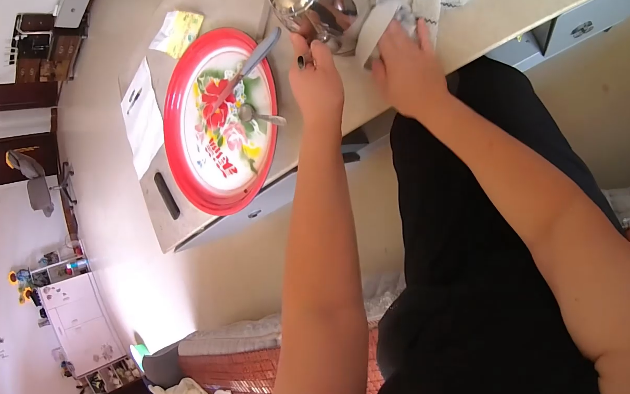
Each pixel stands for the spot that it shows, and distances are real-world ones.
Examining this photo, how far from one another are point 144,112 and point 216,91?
0.375 metres

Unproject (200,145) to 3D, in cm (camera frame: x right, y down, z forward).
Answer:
(-26.8, -11.8, 70.8)

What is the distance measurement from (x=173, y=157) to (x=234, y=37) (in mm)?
331

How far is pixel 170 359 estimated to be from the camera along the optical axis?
1206mm

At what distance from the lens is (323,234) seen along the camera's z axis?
321 mm

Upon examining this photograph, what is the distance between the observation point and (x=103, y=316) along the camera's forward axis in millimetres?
3516

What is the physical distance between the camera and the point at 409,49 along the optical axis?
0.369 m

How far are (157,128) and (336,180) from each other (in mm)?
700

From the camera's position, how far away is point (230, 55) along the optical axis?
618 mm

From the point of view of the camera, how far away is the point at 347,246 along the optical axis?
332 mm

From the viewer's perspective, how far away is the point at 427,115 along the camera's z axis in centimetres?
35.4

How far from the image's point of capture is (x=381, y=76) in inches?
15.38

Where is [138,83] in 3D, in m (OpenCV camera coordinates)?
(-0.570, -0.356, 0.865)

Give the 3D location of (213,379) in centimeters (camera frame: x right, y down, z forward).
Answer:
(-39.9, 68.6, 102.9)

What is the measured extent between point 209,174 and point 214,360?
2.383ft

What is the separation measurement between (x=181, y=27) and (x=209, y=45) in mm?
126

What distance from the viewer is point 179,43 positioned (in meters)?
0.647
